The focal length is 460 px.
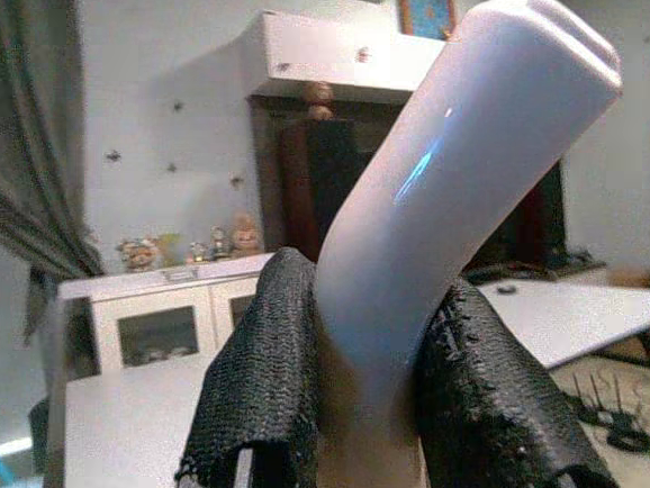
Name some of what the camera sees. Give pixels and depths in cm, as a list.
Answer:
- dustpan handle (465,175): 6.6 cm

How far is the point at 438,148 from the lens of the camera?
0.066m

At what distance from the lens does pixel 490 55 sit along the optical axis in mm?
64

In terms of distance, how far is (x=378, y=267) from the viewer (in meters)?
0.070

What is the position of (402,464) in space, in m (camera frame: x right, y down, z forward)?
(0.014, 0.039, 0.081)

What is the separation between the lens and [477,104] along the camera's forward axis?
0.212 ft

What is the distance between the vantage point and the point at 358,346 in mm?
73

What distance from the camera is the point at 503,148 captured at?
65mm

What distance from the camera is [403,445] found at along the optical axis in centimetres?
7.9

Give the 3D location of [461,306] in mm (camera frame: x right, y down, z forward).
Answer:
(21, 10, 72)

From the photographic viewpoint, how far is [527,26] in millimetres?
62

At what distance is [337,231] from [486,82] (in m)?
0.032

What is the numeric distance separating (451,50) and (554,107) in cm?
1.8
